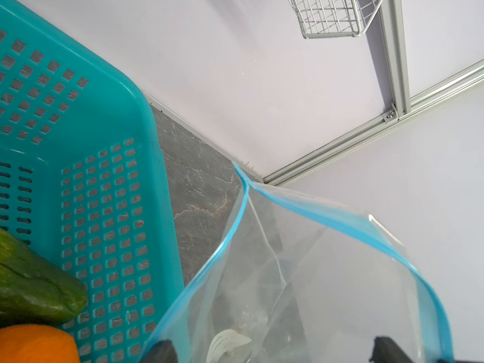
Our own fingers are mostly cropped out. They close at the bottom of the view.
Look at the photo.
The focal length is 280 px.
in-plane offset from the tool axis to the teal basket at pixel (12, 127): Left by 20.8 centimeters and up by 3.6 centimeters.
the teal basket forward offset from fingertips along the approach axis: 16.7 centimeters.
